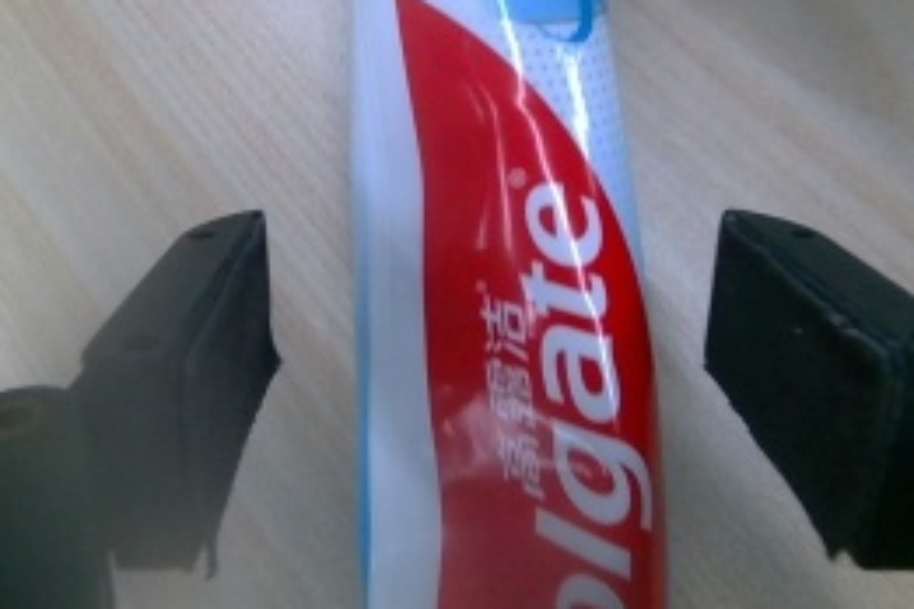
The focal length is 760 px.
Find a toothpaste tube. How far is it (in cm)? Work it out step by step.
Pixel: (513, 523)
Endpoints: (358, 221), (631, 213)
Size in the image = √((631 − 358)² + (221 − 213)²) = 273 px
True size ≈ 3.8 cm
Depth = focal length × true size / size in the image = 760 × 3.8 / 273 = 10.6 cm
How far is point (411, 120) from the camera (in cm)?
10.9
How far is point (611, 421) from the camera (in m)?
0.094
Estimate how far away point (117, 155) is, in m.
0.146
